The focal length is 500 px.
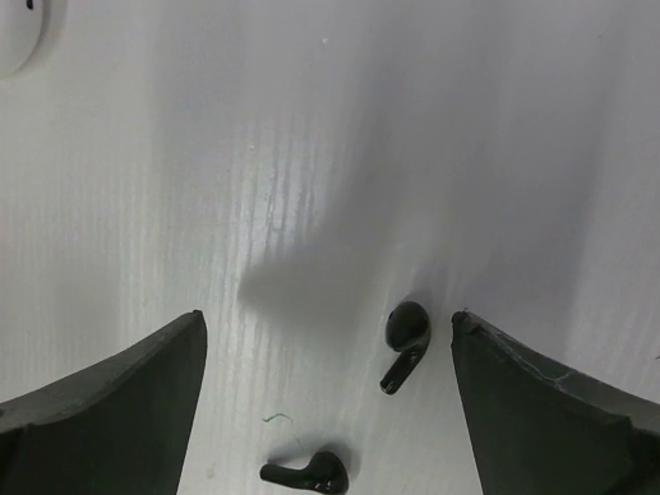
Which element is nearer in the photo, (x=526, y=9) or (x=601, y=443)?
(x=601, y=443)

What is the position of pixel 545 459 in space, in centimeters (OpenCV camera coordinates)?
(3.6, 3.6, 8.2)

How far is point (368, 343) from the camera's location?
159 millimetres

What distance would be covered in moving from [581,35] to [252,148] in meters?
0.10

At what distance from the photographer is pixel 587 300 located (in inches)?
5.58

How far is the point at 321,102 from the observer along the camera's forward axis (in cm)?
14.7

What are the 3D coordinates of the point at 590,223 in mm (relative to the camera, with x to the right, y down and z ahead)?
(73, -7, 138)

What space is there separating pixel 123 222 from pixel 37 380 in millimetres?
79

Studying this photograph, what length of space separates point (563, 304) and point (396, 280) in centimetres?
4.9

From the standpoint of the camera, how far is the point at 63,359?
0.618 feet

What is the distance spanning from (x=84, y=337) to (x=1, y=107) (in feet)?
0.28

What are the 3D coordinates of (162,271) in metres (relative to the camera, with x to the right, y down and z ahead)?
(-0.057, 0.008, 0.171)

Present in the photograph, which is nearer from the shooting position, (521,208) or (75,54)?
(521,208)

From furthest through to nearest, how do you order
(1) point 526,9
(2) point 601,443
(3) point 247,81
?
(3) point 247,81
(1) point 526,9
(2) point 601,443

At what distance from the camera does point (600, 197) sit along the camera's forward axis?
0.14 meters

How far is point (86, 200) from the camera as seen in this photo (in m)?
0.17

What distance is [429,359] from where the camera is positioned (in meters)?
0.16

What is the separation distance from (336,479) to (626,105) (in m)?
0.14

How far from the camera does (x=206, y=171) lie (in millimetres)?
160

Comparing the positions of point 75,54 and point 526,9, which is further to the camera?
point 75,54

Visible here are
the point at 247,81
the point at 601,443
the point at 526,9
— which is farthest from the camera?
the point at 247,81

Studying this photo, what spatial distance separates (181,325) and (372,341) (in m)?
0.06

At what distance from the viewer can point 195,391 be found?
0.444 feet
